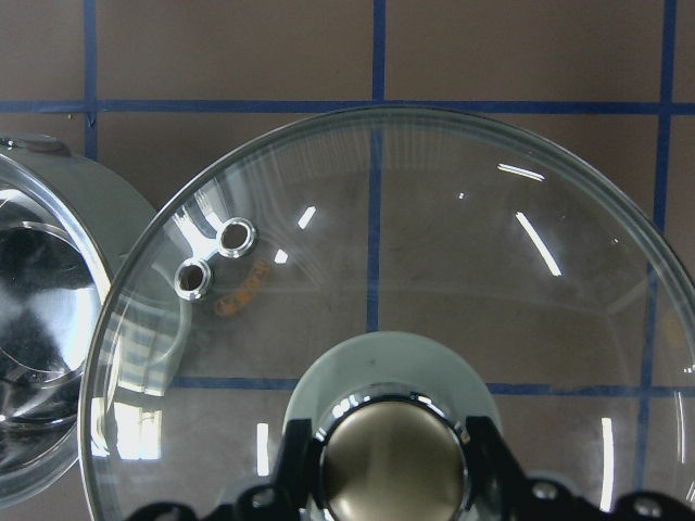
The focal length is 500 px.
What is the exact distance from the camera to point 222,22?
41.4 centimetres

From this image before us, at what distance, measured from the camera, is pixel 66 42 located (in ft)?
1.373

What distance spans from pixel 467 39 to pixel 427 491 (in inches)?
14.69

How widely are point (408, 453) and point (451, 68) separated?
35.1 centimetres

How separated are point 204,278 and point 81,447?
0.085m

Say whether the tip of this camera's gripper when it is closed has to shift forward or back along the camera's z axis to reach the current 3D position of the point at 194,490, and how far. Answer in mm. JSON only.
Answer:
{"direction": "forward", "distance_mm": 67}

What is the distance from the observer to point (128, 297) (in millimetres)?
213

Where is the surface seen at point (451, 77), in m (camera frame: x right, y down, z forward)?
(0.080, -0.148, 0.414)

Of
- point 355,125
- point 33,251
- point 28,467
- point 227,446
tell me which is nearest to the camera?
point 355,125

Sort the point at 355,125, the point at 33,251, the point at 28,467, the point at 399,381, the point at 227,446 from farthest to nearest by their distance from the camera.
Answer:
the point at 33,251 → the point at 28,467 → the point at 227,446 → the point at 355,125 → the point at 399,381

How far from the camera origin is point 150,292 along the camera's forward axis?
0.717 feet

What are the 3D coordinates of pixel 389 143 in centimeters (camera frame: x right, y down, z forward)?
(1.5, -4.8, 21.3)

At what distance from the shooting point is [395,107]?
20.2 cm

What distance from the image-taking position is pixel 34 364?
398 millimetres

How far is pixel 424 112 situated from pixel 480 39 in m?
0.253

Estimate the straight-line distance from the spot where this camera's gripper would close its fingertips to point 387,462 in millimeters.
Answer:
21

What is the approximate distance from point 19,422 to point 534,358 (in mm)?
409

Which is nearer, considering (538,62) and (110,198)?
(110,198)

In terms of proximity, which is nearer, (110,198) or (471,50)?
(110,198)

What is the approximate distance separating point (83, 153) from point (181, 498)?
32.3cm

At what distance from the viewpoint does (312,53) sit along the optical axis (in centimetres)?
41.5

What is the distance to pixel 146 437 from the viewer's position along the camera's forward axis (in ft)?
0.721

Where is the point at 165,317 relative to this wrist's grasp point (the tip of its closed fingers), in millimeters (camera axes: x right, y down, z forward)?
(-95, -33, 65)

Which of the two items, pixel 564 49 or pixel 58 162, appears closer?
pixel 58 162

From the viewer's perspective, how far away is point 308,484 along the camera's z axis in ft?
0.457

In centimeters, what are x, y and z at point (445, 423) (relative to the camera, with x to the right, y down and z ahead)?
(2.6, 4.7, 14.1)

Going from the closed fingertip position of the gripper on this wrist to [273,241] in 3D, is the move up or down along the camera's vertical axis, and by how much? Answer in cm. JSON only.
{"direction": "up", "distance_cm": 6.8}
